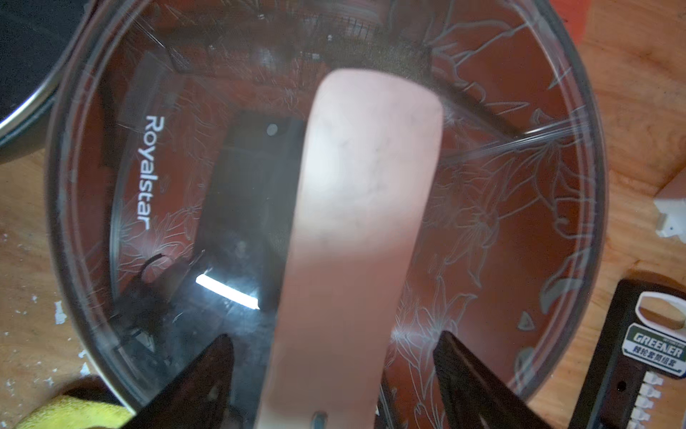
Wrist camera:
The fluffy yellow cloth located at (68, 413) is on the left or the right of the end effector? left
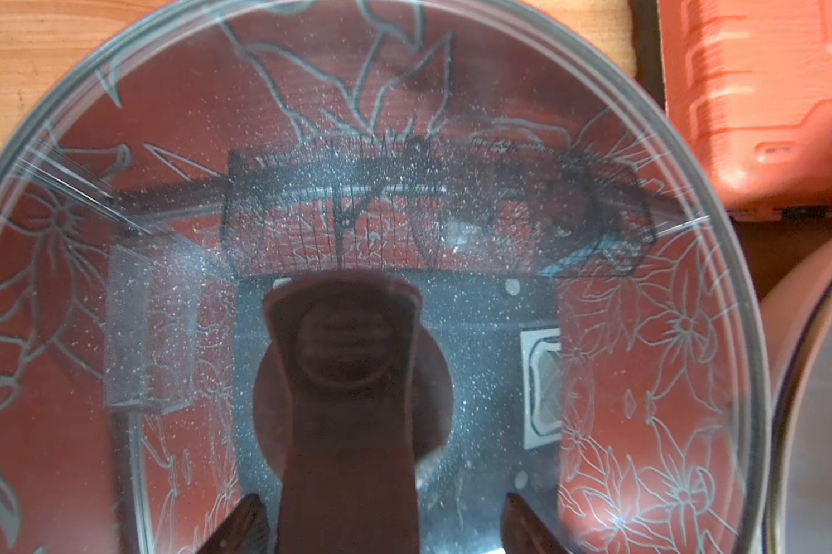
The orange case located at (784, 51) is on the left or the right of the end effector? right
